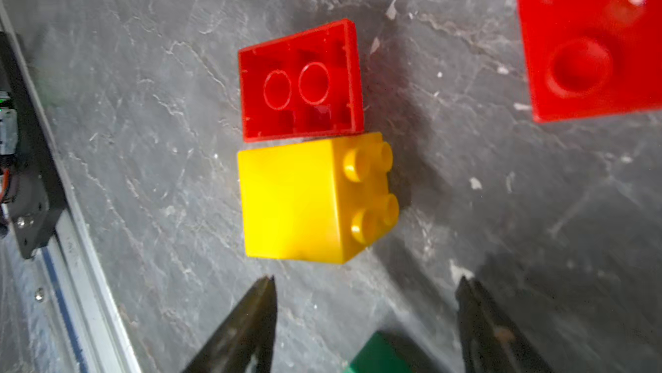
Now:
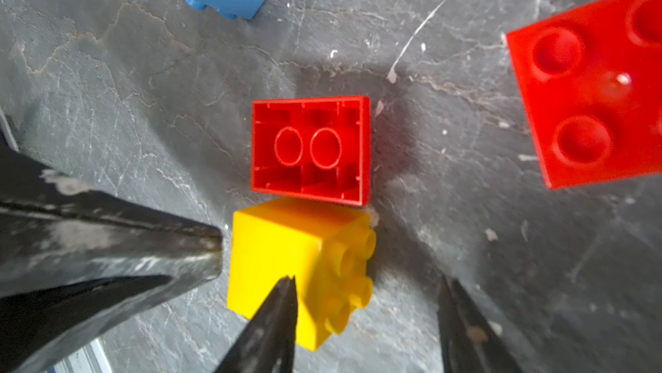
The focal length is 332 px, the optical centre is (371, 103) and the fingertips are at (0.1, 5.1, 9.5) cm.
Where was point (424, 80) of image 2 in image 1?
[425, 18]
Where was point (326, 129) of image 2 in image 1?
[314, 63]
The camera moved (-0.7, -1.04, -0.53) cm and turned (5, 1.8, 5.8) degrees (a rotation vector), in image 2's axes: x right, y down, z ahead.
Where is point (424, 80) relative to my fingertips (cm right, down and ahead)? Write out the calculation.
Same point in image 1: (425, 18)
Lens distortion: small, but non-square pixels can throw off triangulation
Depth ≈ 11.8 cm
Right of the camera = (x - centre x) * depth / focal length = (424 - 371) * 11.8 / 332 = 1.9 cm
Down from the camera = (y - centre y) * depth / focal length = (80 - 103) * 11.8 / 332 = -0.8 cm
From the fingertips = (right, down, depth) - fingertips = (1.9, -0.8, 11.8) - (0.1, 5.1, 9.5) = (1.8, -5.9, 2.3) cm
Would the fingertips close on that exact spot? no
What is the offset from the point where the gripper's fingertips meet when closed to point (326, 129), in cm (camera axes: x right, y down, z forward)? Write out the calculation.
Same point in image 1: (314, 63)
Lens distortion: small, but non-square pixels can throw off triangulation
Depth ≈ 11.0 cm
Right of the camera = (x - centre x) * depth / focal length = (326 - 371) * 11.0 / 332 = -1.5 cm
Down from the camera = (y - centre y) * depth / focal length = (129 - 103) * 11.0 / 332 = 0.9 cm
From the fingertips = (right, down, depth) - fingertips = (-1.5, 0.9, 11.0) - (0.1, 5.1, 9.5) = (-1.6, -4.2, 1.5) cm
Would the fingertips close on that exact spot? no
